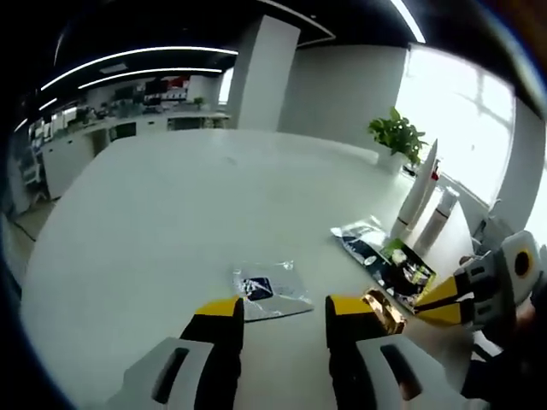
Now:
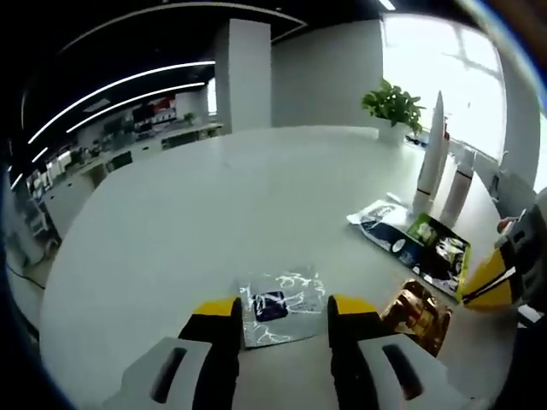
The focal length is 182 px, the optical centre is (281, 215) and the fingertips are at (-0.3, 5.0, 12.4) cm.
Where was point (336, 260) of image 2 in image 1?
[316, 262]
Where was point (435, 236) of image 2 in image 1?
[404, 259]
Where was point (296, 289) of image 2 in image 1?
[280, 278]
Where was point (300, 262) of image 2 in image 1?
[285, 258]
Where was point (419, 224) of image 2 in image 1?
[393, 248]
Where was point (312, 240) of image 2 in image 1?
[298, 243]
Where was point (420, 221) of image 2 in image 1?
[394, 245]
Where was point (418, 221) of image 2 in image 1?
[392, 245]
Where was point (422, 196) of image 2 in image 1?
[400, 224]
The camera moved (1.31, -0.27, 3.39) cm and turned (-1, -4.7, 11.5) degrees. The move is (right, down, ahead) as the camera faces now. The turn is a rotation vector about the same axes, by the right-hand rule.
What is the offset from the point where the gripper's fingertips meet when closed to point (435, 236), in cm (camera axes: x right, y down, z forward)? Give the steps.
Same point in image 1: (404, 259)
Lens distortion: too large to triangulate
Depth ≈ 16.3 cm
Right of the camera ≈ 19.0 cm
Down from the camera ≈ 2.6 cm
From the fingertips = (right, down, depth) - fingertips = (19.0, 2.6, 16.3) - (-0.3, 5.0, 12.4) = (19.3, -2.4, 3.9) cm
Would closing now pinch that exact spot? no
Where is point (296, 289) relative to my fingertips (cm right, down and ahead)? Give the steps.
Same point in image 1: (280, 278)
Lens distortion: small
Corrected for the turn = (280, 278) rotated by (1, 4.7, -11.5) degrees = (307, 272)
Shift in y = 272 - 289 = -17 px
Pixels from centre = 272 - 215 = 57 px
Depth = (focal length × move down - pixels from centre × move ahead) / shift = (182 × (-0.27) - 57 × 3.39) / (-17) = (-49.14 - 193.23) / (-17) = -242.37 / (-17) = 14.3 cm
Right of the camera ≈ 1.2 cm
Down from the camera ≈ 6.2 cm
From the fingertips = (right, down, depth) - fingertips = (1.2, 6.2, 14.3) - (-0.3, 5.0, 12.4) = (1.5, 1.2, 1.9) cm
Would closing now pinch that exact spot? no
